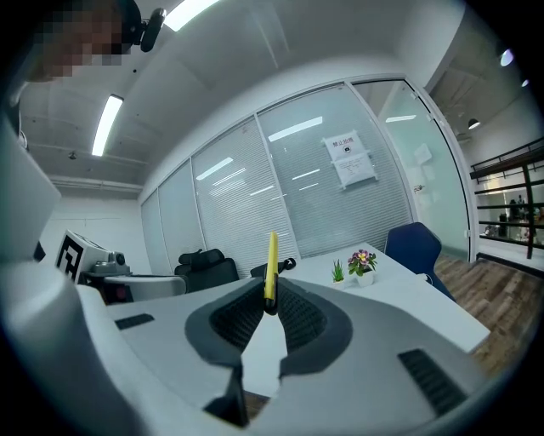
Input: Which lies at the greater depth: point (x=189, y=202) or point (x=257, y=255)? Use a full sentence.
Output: Of point (x=189, y=202) and point (x=257, y=255), the more distant from the viewpoint is point (x=189, y=202).
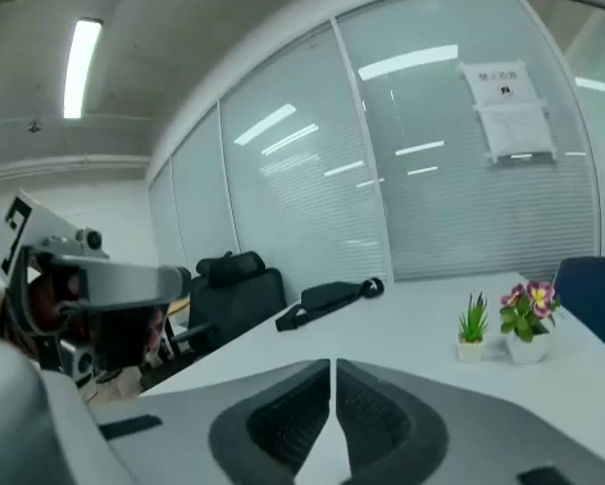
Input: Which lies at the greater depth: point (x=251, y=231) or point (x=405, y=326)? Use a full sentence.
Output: Of point (x=251, y=231) and point (x=405, y=326), the more distant from the viewpoint is point (x=251, y=231).
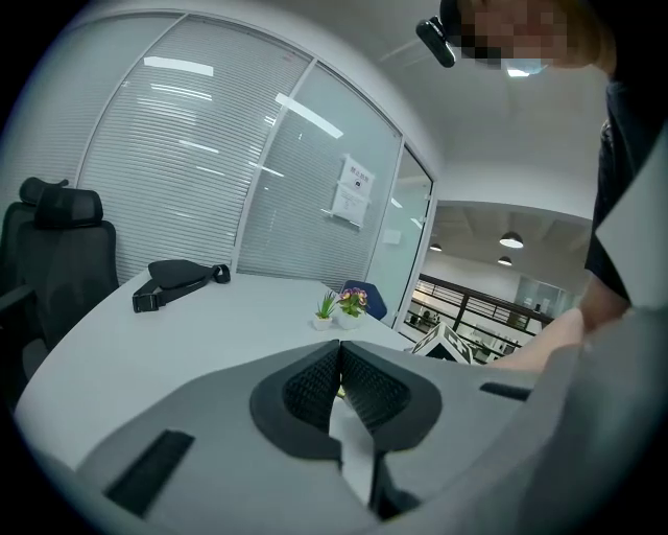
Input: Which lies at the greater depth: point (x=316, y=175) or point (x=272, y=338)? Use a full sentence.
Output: Of point (x=316, y=175) and point (x=272, y=338), the more distant from the viewpoint is point (x=316, y=175).
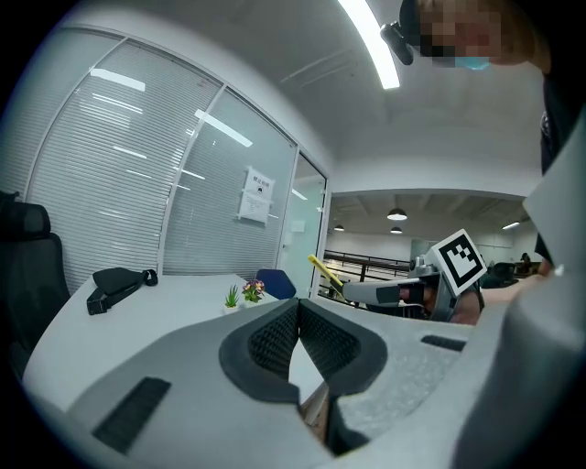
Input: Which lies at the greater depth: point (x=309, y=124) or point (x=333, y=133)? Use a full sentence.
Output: Of point (x=309, y=124) and point (x=333, y=133), the more distant from the viewpoint is point (x=333, y=133).
